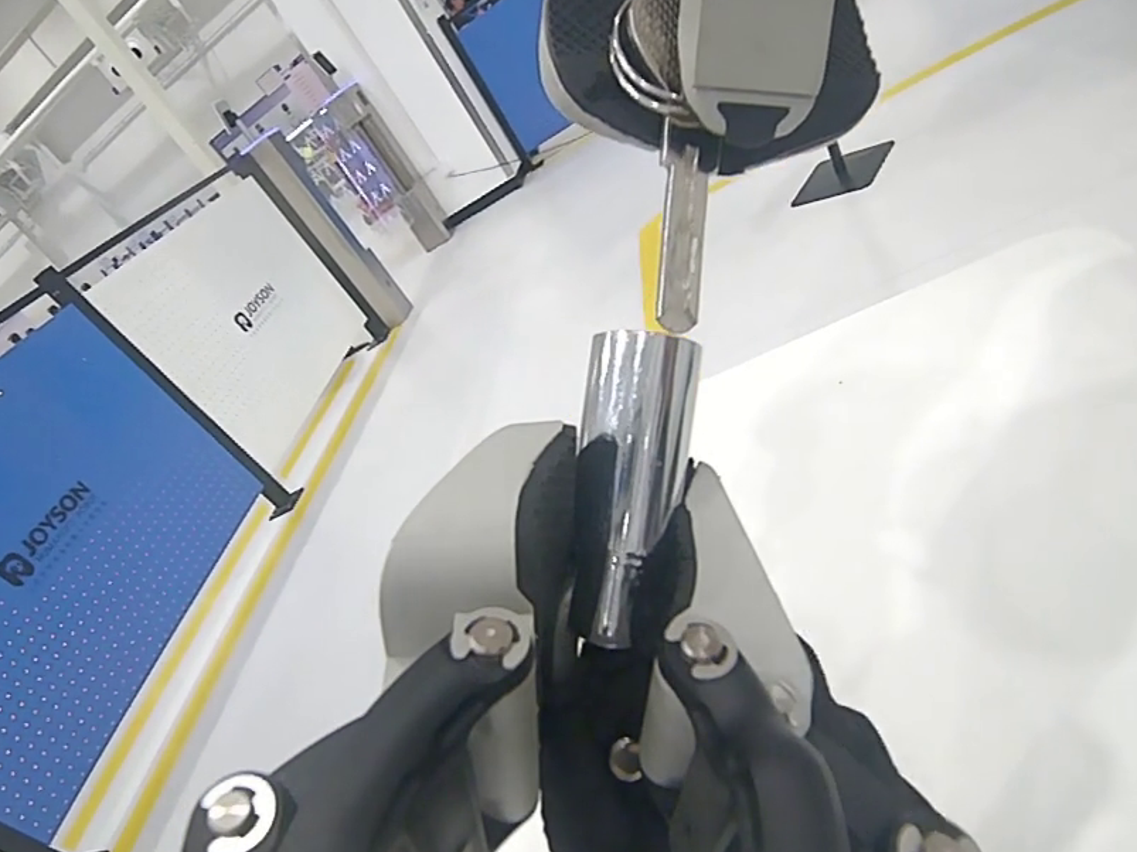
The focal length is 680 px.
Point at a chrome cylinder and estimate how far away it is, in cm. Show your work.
Pixel: (642, 375)
Edges: (610, 647), (647, 333)
Size in pixels = sqrt((647 - 610)^2 + (647 - 333)^2) = 316 px
Physical size: about 5.0 cm
Depth = focal length * physical size / size in pixels = 680 * 5.0 / 316 = 10.8 cm
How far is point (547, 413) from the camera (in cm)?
217.9
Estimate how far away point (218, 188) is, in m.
3.196
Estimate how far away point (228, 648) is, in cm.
222.4
